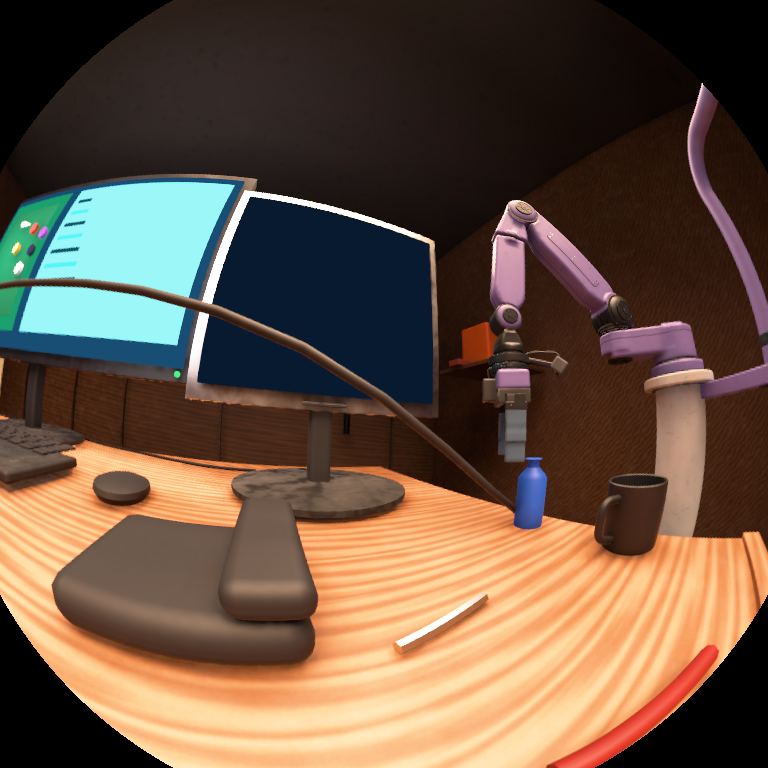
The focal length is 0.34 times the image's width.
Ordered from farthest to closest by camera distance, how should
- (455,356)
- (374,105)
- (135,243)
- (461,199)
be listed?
(455,356)
(461,199)
(374,105)
(135,243)

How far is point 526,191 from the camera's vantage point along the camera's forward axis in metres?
1.37

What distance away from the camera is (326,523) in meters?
0.38

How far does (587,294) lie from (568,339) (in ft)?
3.39

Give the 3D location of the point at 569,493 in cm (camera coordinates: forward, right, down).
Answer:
(108.1, 98.9, 58.4)

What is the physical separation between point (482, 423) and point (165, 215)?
203.4 cm

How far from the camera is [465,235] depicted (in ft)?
6.62

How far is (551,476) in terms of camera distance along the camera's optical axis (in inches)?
47.60

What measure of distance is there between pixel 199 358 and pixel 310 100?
5.048 ft

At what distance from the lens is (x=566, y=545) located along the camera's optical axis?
0.25 meters

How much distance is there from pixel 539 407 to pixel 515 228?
48.25 inches

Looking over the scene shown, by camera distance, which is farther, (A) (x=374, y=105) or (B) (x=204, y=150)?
(B) (x=204, y=150)

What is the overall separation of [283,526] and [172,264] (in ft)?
2.40

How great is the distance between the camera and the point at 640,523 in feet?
0.55

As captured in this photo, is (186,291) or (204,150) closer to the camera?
(186,291)

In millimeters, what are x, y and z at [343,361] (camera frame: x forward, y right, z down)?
(589, -91, -51)

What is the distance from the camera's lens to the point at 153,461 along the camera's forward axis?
546mm

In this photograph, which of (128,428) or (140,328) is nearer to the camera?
(140,328)

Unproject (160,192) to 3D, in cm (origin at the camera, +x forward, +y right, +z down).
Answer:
(46.9, -72.6, -62.2)

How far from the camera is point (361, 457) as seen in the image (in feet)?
6.46

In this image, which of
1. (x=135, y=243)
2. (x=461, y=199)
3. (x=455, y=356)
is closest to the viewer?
(x=135, y=243)

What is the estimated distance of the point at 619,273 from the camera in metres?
0.89

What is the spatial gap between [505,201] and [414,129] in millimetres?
902
